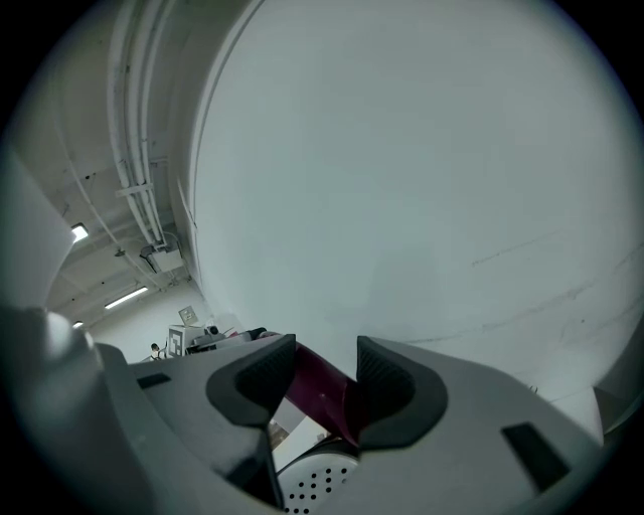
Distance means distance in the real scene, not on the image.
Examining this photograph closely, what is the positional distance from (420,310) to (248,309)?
33.88 inches

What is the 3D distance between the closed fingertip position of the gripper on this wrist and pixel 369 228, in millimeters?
171

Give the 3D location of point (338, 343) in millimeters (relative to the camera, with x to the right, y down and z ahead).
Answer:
(40, 220, 368)

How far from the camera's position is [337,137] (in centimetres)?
19.6

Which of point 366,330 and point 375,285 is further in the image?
point 366,330

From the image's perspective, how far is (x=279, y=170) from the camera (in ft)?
0.962

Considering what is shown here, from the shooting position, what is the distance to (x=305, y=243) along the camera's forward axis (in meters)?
0.319

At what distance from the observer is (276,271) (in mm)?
434

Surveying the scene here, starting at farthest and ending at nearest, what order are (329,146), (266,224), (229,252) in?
(229,252) > (266,224) > (329,146)

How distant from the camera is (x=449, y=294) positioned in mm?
174

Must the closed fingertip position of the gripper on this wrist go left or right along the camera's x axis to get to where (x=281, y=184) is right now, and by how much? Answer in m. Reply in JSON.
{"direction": "left", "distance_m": 0.085}

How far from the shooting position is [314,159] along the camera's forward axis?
235 millimetres

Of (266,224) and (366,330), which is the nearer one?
(366,330)

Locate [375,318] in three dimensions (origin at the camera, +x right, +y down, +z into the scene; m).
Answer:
(0.099, 0.111, 0.269)

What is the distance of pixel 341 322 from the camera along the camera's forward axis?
332 millimetres

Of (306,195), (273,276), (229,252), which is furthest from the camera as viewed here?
(229,252)

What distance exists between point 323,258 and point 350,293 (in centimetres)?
8.7

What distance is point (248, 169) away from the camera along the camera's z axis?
1.188ft

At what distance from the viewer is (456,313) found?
0.565 ft

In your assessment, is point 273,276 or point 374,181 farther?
point 273,276

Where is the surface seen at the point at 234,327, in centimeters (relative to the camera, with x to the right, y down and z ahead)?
(-75.0, 57.3, 111.8)

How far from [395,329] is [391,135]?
307 millimetres

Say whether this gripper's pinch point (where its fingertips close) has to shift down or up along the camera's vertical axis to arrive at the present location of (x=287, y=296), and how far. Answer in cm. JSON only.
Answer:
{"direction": "down", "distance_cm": 5.7}

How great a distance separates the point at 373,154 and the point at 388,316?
0.260 metres

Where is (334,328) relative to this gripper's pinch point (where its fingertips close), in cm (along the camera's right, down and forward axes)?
(3.5, 11.7, 25.0)

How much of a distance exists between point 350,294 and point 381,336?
108 millimetres

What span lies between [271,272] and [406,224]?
39.3 centimetres
